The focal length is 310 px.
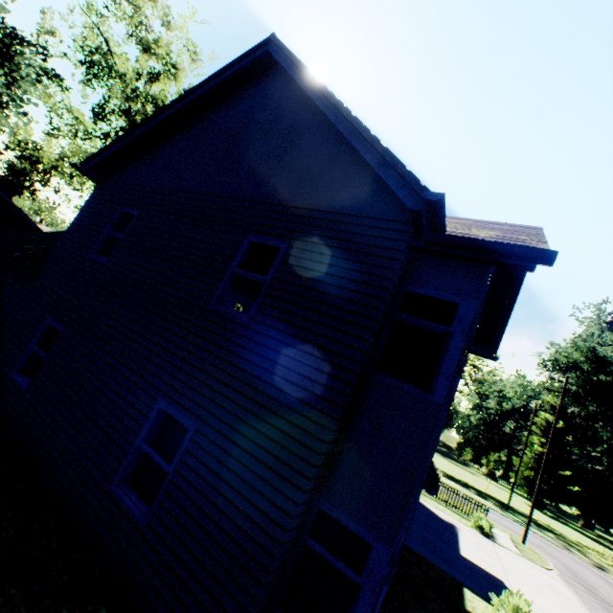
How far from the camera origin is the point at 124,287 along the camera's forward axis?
721cm

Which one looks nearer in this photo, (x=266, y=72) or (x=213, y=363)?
(x=213, y=363)

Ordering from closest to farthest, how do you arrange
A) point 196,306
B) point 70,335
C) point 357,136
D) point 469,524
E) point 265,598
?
point 265,598 < point 357,136 < point 196,306 < point 70,335 < point 469,524

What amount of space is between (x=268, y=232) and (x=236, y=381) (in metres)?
2.90

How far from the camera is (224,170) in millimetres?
7387

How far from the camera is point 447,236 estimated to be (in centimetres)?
430

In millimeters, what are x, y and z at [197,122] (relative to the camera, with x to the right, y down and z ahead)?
(-3128, -5306, 8820)

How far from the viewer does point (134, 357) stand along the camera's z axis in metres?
6.18

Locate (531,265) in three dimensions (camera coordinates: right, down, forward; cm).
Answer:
(293, -53, 399)

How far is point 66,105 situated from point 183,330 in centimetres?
2716

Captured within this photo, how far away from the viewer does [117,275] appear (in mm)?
7520

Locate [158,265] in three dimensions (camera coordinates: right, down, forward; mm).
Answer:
(-3385, -931, 7012)

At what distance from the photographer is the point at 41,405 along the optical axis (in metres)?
6.78

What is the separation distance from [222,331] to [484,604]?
1206 centimetres

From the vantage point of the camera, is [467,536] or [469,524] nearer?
[467,536]

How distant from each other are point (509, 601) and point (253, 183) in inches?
545

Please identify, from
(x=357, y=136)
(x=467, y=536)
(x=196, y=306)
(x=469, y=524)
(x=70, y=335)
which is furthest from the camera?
(x=469, y=524)

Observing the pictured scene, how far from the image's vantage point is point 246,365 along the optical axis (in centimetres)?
506

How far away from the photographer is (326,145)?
6309mm

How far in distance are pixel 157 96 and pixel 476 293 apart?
28400 mm

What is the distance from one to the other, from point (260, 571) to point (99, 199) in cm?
1043

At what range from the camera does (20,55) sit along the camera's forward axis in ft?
63.0

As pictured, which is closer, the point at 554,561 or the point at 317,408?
the point at 317,408
